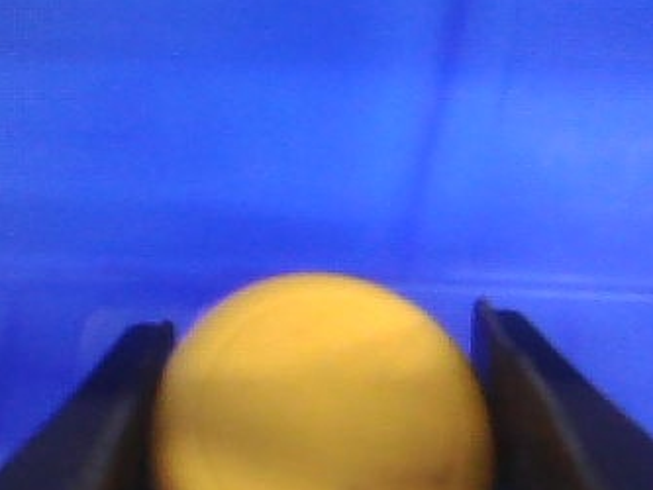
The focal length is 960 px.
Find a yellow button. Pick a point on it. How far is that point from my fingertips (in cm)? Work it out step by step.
Where the fingertips would meet: pixel (324, 389), depth ≈ 11.7 cm
Yellow button: pixel (322, 457), depth ≈ 9.3 cm
Forward = object depth − fingertip depth = 9.3 − 11.7 = -2.4 cm
Right of the fingertips ≈ 0.0 cm
Down from the fingertips ≈ 0.0 cm
Straight-line distance = √(forward² + right² + down²) = √((-2.4)² + 0.0² + 0.0²) = 2.4 cm
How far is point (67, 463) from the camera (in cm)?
8.3
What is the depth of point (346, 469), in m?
0.093
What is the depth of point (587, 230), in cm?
18.2
